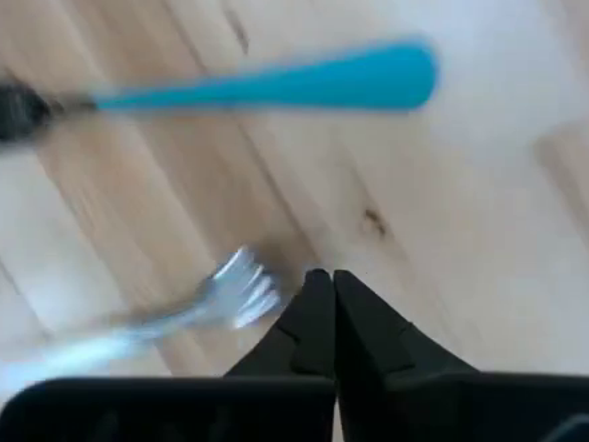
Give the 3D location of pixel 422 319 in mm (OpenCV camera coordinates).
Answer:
(44, 34, 150)

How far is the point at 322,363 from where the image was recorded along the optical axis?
65 millimetres

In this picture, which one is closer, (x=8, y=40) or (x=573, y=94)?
(x=573, y=94)

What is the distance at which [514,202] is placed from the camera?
0.442ft

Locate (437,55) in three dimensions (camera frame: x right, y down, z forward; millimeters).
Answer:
(42, -49, 128)

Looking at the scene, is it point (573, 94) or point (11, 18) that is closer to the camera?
point (573, 94)

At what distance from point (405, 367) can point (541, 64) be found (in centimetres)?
10.6

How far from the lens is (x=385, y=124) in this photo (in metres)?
0.136

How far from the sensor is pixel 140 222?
160mm

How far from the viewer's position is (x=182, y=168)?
0.498 ft

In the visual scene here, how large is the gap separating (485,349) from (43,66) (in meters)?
0.183

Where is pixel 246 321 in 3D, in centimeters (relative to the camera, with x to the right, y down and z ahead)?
(-1.8, 3.7, 16.2)

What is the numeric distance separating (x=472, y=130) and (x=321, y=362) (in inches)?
3.80

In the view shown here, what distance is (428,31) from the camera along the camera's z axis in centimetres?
12.7

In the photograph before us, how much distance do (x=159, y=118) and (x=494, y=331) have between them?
135 mm

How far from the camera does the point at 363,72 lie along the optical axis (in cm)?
13.3

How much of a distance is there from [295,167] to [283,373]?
0.093m

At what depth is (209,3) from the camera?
0.137m

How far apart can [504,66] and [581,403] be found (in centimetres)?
11.5

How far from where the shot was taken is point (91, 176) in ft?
0.522
